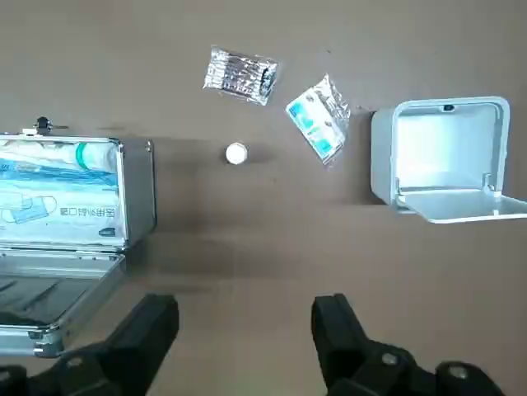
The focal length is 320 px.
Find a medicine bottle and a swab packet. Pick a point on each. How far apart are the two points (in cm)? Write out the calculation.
Medicine bottle: pixel (235, 153), depth ≈ 47.4 cm
Swab packet: pixel (241, 74), depth ≈ 50.9 cm
Offset in the image plane ≈ 13.2 cm
Depth offset = 50.9 − 47.4 = 3.5 cm
Straight-line distance = √(offset in the image plane² + depth offset²) = √(13.2² + 3.5²) = 13.7 cm
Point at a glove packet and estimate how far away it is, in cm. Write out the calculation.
Location: (320, 120)
Edge pixels: (305, 91), (343, 144)
Apparent span = √((343 − 305)² + (144 − 91)²) = 65 px
True span ≈ 10.6 cm
Depth = focal length × true span / apparent span = 320 × 10.6 / 65 = 52.2 cm
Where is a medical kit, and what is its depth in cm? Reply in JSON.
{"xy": [136, 194], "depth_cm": 48.5}
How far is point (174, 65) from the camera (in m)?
0.509
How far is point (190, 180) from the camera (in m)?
0.548
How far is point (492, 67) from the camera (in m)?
0.495
